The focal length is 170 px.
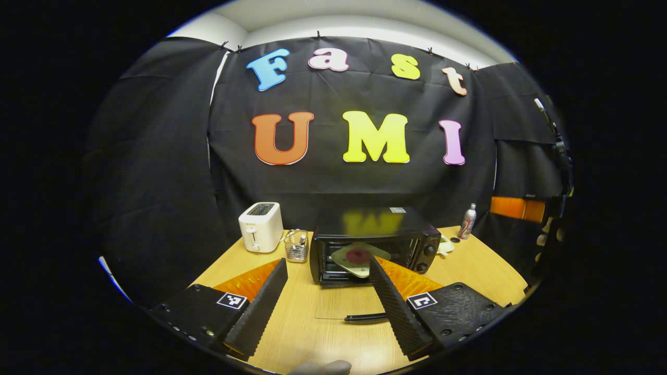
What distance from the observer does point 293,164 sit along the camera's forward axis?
728 mm

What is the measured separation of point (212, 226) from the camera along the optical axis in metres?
0.644

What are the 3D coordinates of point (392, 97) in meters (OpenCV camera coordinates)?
(0.298, -0.540, 0.683)

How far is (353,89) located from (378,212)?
664 millimetres

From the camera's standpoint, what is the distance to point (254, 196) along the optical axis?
0.747 m

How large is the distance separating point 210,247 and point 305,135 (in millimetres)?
778

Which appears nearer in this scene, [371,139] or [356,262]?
[356,262]

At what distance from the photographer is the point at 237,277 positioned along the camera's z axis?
0.093 m

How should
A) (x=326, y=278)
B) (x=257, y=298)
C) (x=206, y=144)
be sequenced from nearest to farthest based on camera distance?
(x=257, y=298) < (x=326, y=278) < (x=206, y=144)

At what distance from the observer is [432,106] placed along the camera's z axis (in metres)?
0.680

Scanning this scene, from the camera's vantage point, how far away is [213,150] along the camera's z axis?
0.648 m

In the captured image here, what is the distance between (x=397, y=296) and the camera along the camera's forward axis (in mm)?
76

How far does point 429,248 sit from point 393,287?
1.061ft

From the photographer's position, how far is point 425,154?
72.6 cm

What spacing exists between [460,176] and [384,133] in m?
0.516

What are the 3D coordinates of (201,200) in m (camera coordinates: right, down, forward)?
(-0.601, 0.049, 0.587)

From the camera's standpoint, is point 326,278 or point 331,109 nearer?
point 326,278

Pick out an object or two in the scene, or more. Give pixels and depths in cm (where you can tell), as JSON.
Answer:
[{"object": "white toaster", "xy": [260, 226], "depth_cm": 48.3}, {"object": "black electric oven", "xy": [375, 237], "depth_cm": 33.7}, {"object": "wire basket", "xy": [297, 246]}]
